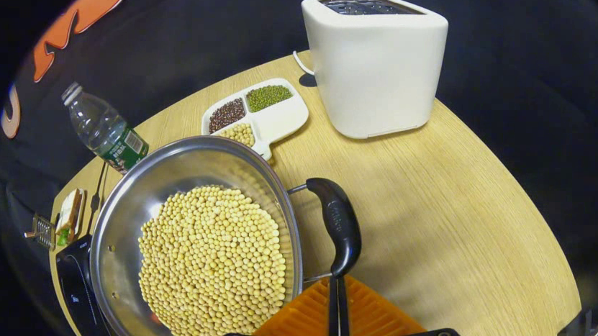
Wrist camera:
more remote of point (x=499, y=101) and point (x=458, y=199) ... Point (x=499, y=101).
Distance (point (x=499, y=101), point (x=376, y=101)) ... 516 millimeters.
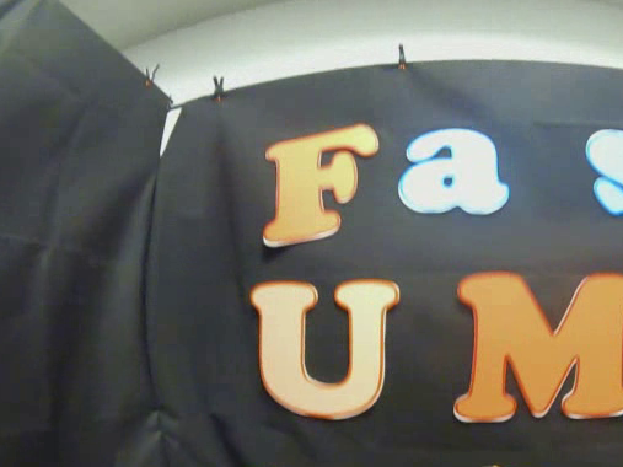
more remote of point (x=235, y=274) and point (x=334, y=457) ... Point (x=235, y=274).
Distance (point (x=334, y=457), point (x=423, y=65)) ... 1040 millimeters.
